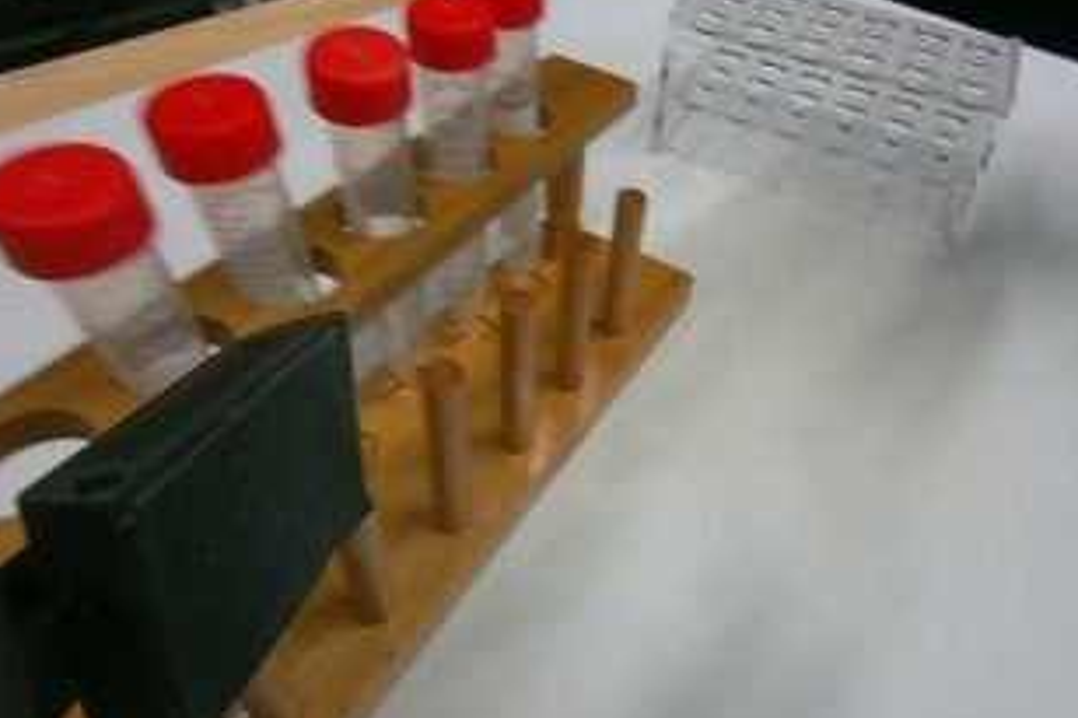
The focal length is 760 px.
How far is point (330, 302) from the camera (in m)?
0.166
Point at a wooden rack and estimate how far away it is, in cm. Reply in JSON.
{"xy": [341, 656], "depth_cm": 17.7}
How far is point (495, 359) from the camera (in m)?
0.253
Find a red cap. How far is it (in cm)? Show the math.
Position in the image: (64, 208)
Edge pixels: (35, 151), (94, 270)
Span in the image = √((94 − 35)² + (270 − 151)²) = 133 px
Real span ≈ 1.9 cm
Distance from the camera = focal length × real span / span in the image = 760 × 1.9 / 133 = 10.9 cm
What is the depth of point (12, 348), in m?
0.251
